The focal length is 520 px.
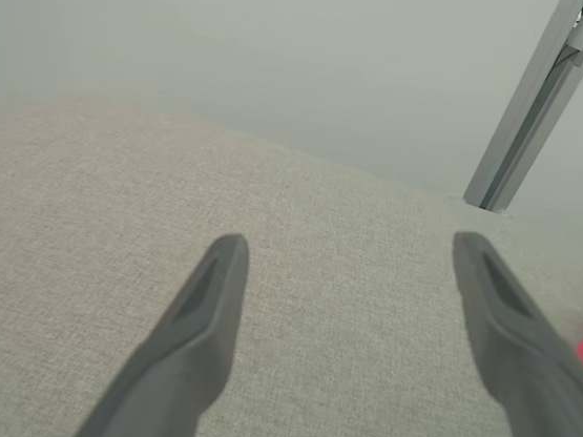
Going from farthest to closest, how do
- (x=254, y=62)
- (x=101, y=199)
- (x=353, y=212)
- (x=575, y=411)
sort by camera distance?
(x=254, y=62) > (x=353, y=212) > (x=101, y=199) > (x=575, y=411)

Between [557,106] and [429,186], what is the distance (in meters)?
0.207

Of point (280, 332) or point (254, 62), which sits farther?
point (254, 62)

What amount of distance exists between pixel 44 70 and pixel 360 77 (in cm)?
45.9

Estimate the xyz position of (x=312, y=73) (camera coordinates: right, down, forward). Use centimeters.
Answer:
(2.7, -19.6, 69.7)

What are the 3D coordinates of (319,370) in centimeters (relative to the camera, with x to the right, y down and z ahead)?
(1.3, 7.0, 24.6)

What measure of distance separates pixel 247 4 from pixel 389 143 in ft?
0.873

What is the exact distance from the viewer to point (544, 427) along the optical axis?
0.213 ft

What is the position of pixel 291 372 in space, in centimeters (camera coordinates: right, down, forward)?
(0.0, 6.9, 24.3)

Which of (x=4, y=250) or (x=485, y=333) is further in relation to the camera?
(x=4, y=250)

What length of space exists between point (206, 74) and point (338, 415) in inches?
23.37

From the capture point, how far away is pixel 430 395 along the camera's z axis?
24.7 centimetres

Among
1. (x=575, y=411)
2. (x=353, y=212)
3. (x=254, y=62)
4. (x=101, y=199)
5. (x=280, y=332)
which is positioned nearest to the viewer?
(x=575, y=411)

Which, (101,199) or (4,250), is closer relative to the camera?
(4,250)

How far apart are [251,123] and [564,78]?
43.2 cm

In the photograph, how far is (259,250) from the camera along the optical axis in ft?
1.021

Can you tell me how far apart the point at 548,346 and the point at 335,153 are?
690mm

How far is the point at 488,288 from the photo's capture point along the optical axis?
0.278 ft

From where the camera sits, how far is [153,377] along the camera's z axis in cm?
7.9

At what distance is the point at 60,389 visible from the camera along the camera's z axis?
0.218 metres

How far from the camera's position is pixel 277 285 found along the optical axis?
0.950 feet

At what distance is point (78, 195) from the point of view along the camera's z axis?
0.326m

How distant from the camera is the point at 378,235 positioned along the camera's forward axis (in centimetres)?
35.8
